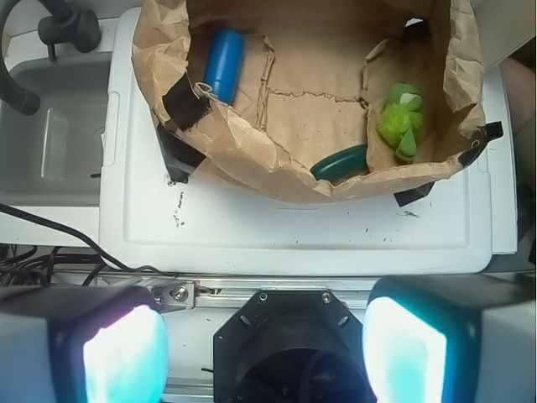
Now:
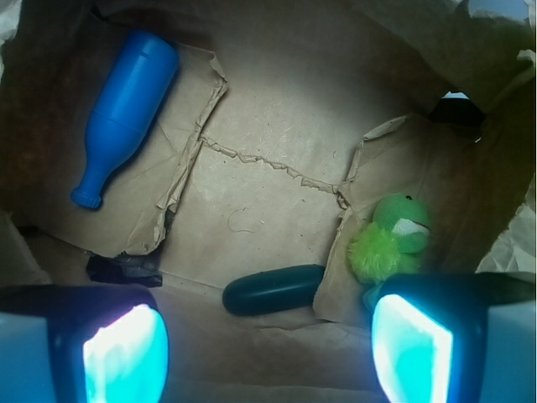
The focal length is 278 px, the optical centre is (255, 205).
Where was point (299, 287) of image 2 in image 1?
[355, 155]
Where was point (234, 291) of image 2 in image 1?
[316, 169]
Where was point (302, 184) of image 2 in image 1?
[336, 101]
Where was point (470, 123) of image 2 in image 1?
[425, 35]
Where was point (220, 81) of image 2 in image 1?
[269, 52]
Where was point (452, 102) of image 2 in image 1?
[411, 27]
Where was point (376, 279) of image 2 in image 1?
[399, 133]
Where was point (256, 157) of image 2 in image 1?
[303, 92]
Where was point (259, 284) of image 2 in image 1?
[329, 161]
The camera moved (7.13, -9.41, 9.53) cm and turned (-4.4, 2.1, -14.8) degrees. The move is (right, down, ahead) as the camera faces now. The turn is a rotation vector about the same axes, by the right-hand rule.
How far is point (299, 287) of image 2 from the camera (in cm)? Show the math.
Match in image 1: (355, 155)
Lens distortion: small
With the camera's turn undone = (355, 155) rotated by (4.4, -2.1, 14.8) degrees = (357, 160)
Shift in y = 160 - 287 = -127 px
Pixels from centre = 160 - 205 = -45 px
Depth = (focal length * move down - pixels from centre * move ahead) / shift = (278 * (-9.41) - (-45) * 9.53) / (-127) = (-2615.98 - (-428.85)) / (-127) = -2187.13 / (-127) = 17.2 cm
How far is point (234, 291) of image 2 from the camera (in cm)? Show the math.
Match in image 1: (316, 169)
Lens distortion: small
With the camera's turn undone = (316, 169) rotated by (4.4, -2.1, 14.8) degrees = (316, 163)
Shift in y = 163 - 291 = -128 px
Pixels from centre = 163 - 205 = -42 px
Depth = (focal length * move down - pixels from centre * move ahead) / shift = (278 * (-9.41) - (-42) * 9.53) / (-128) = (-2615.98 - (-400.26)) / (-128) = -2215.72 / (-128) = 17.3 cm
